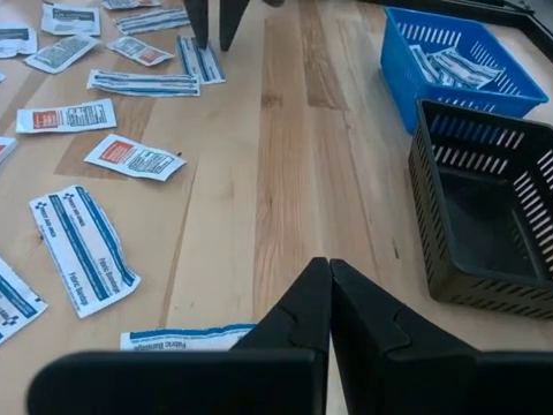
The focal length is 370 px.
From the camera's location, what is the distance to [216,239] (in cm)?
22.9

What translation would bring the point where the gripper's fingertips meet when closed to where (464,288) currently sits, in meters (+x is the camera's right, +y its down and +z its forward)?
(0.085, 0.024, 0.087)

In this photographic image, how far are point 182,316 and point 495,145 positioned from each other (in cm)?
25.8

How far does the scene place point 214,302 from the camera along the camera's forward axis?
0.661 feet

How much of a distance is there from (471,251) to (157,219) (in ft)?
0.681

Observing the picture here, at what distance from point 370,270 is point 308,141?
12.4cm

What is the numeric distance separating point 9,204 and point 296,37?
0.331 metres

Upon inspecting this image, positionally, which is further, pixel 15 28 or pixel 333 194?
pixel 15 28

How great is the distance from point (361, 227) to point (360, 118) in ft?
0.424

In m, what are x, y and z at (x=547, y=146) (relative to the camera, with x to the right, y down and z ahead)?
(0.200, -0.045, 0.266)

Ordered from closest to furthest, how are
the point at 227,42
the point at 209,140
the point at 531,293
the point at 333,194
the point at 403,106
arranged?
the point at 531,293 → the point at 333,194 → the point at 209,140 → the point at 403,106 → the point at 227,42

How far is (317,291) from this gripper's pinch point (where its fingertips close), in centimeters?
2.7

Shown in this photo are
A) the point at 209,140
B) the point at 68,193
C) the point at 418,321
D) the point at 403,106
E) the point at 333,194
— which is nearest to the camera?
the point at 418,321

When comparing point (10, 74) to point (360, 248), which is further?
point (10, 74)

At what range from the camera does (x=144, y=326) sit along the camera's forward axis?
0.188m

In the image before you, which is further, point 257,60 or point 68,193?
point 257,60

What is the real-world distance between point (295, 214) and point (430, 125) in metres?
0.126

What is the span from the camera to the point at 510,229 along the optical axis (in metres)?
0.267

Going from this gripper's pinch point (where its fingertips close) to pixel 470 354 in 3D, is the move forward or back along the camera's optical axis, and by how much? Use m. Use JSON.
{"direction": "back", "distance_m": 0.073}

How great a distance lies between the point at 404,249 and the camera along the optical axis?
243 millimetres

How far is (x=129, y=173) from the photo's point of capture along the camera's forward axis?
0.830 ft

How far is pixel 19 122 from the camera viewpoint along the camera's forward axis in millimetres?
271

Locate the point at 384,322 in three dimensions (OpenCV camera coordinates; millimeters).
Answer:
(20, 21, 67)

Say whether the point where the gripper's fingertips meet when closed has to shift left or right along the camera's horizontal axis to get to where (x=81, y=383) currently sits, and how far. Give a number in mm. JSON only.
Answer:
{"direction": "left", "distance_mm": 34}

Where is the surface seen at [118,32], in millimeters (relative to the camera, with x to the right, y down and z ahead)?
(-155, -171, 375)

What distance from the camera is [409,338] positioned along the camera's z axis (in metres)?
0.061

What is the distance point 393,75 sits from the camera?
1.192 feet
